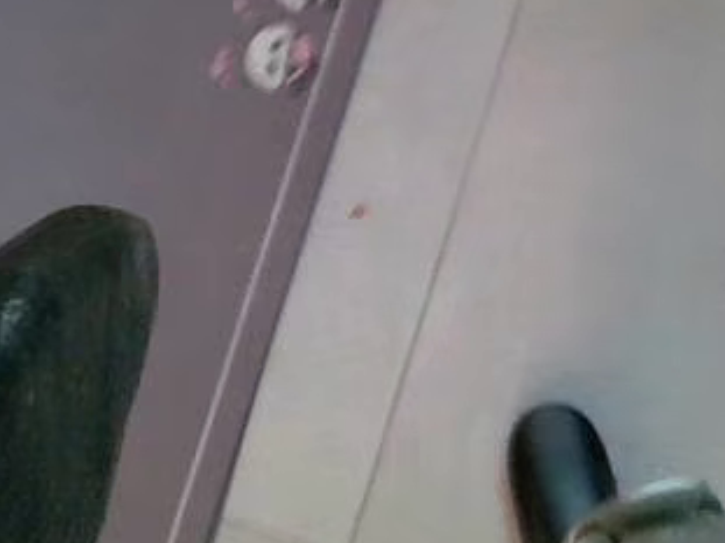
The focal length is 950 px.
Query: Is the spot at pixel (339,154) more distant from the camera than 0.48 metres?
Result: yes
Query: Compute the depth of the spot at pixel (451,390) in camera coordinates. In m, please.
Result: 0.684 metres from the camera.
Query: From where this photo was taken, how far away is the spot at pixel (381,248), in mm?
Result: Roughly 690 millimetres from the viewpoint.
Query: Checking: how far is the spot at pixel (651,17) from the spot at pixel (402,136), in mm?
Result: Straight line: 200 millimetres.
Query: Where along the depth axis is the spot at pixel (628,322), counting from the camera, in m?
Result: 0.668 metres.
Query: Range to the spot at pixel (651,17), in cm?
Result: Roughly 66.9 centimetres from the viewpoint.
